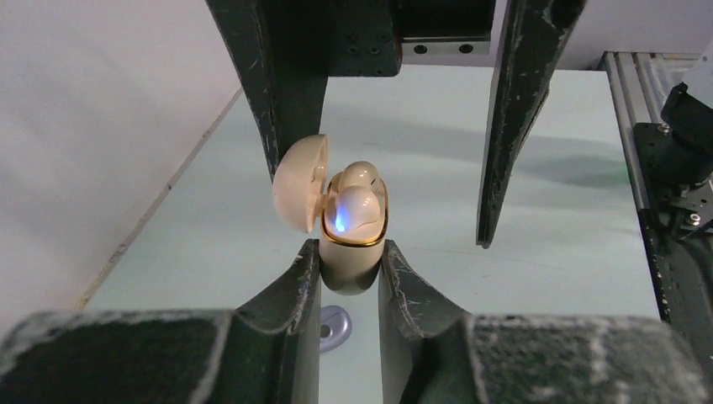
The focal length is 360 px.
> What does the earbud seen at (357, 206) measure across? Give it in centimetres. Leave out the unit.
1.5
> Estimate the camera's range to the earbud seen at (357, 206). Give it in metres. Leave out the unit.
0.119
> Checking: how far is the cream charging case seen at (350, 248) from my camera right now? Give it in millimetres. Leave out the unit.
114
